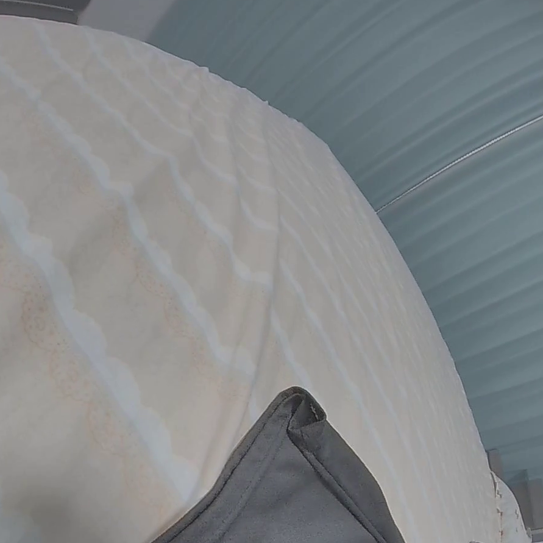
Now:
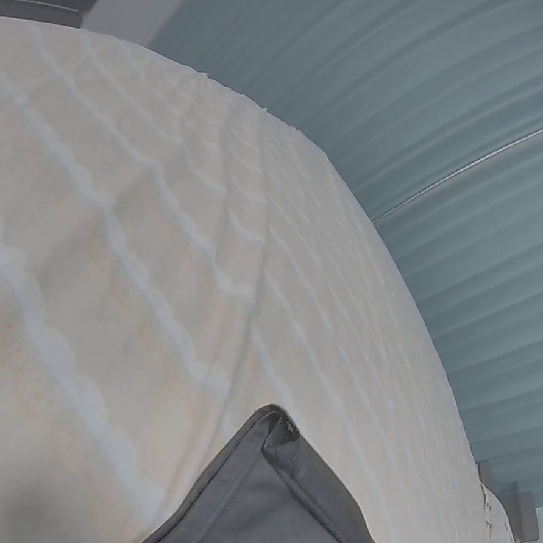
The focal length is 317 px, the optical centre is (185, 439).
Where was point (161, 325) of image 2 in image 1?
[186, 309]
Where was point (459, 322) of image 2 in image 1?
[465, 309]
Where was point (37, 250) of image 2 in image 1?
[64, 237]
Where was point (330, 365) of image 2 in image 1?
[344, 350]
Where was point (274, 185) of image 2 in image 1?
[281, 176]
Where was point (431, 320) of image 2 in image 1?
[438, 308]
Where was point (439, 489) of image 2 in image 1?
[452, 475]
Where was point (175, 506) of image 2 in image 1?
[209, 485]
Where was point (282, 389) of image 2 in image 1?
[301, 373]
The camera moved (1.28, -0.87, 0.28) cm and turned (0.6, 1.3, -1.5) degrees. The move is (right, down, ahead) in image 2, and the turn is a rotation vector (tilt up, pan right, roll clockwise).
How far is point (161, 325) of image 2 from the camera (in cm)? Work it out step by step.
In image 1: (186, 309)
Lens distortion: small
Without the rotation = (186, 309) rotated by (-0.6, -1.3, 1.5) degrees = (182, 313)
Shift in x = 182 - 161 = 21 px
Pixels from centre = 182 - 185 = -3 px
Depth = (focal length * move right - pixels from centre * move ahead) / shift = (317 * 1.28 - (-3) * 0.28) / 21 = (405.76 - (-0.84)) / 21 = 406.6 / 21 = 19.4 cm
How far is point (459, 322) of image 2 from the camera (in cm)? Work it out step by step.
In image 1: (465, 309)
Lens distortion: too large to triangulate
Depth by eye: about 107.7 cm
